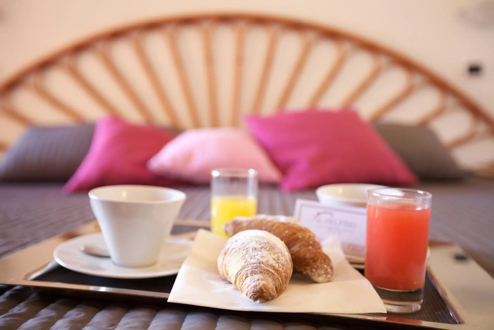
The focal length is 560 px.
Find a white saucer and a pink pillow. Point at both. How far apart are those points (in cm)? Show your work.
White saucer: pixel (114, 271), depth ~ 56.0 cm
Pink pillow: pixel (328, 150), depth ~ 135.9 cm
Difference in the image plane ~ 35.7 cm
Depth difference = 135.9 - 56.0 = 79.9 cm
Straight-line distance = sqrt(difference in the image plane**2 + depth difference**2) = sqrt(35.7**2 + 79.9**2) = 87.5 cm
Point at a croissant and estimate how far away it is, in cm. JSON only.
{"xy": [294, 242], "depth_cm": 56.3}
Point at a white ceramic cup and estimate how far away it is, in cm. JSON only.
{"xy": [135, 220], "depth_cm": 58.0}
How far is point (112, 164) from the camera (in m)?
1.309
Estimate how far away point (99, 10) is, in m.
1.944
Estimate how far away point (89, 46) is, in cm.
191.0
